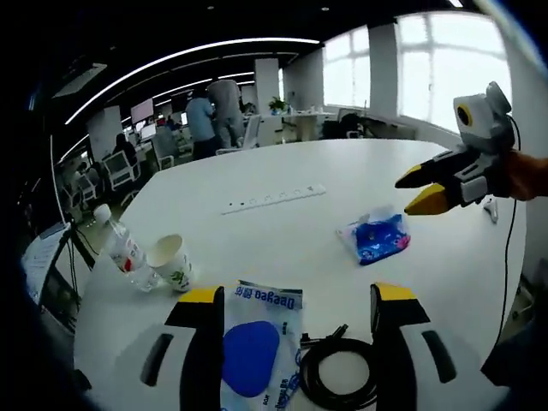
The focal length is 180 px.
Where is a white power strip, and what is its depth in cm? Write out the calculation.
Pixel: (255, 201)
Edges: (223, 208), (324, 188)
Span in pixels = sqrt((324 - 223)^2 + (208 - 188)^2) = 103 px
Real span ≈ 29.1 cm
Distance from the camera = focal length * real span / span in pixels = 180 * 29.1 / 103 = 50.9 cm
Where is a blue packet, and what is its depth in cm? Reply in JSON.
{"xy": [379, 235], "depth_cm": 32.7}
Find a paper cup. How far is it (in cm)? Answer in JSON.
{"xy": [177, 277], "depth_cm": 22.7}
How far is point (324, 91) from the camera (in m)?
3.67
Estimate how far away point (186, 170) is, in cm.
76.3
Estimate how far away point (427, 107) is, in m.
1.56
